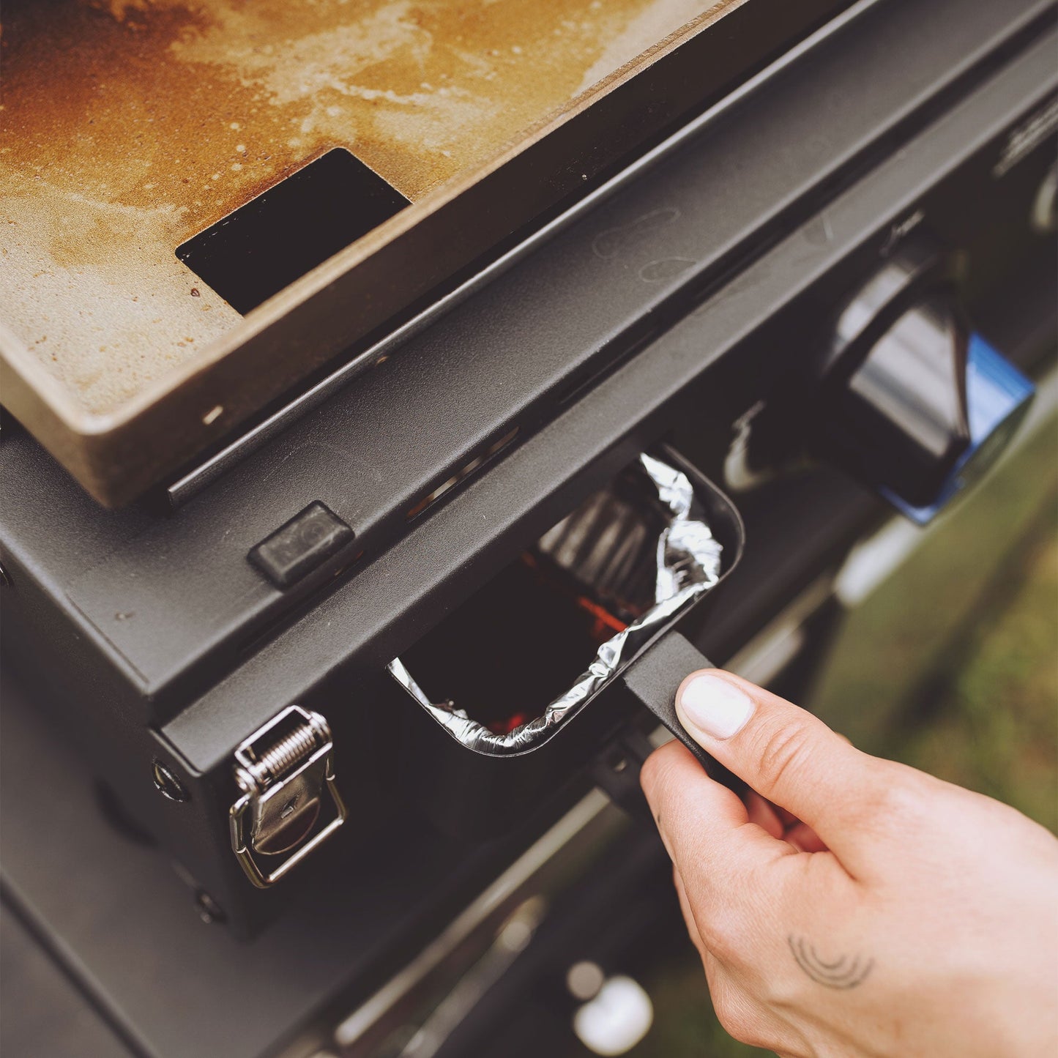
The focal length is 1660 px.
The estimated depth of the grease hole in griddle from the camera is 18.8 inches.
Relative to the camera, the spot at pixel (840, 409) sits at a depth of 23.2 inches.
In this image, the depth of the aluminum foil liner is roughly 20.1 inches.
